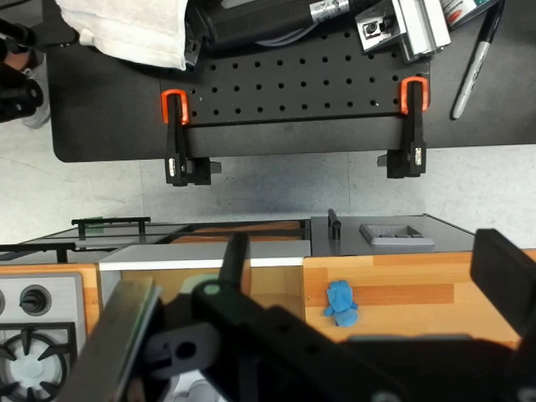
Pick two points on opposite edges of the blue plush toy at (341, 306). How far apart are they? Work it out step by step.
Actual size ≈ 6.3 cm
Edges: (341, 280), (341, 326)
Size in the image = 326 − 280 = 46 px
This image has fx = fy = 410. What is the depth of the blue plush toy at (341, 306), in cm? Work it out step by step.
Depth = focal length × actual size ÷ size in the image = 410 × 6.3 ÷ 46 = 56.2 cm
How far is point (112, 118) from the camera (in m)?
0.611
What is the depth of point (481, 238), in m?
0.155
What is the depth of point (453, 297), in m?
0.611
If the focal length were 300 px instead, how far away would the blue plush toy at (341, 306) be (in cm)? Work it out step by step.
Depth = focal length × actual size ÷ size in the image = 300 × 6.3 ÷ 46 = 41.1 cm
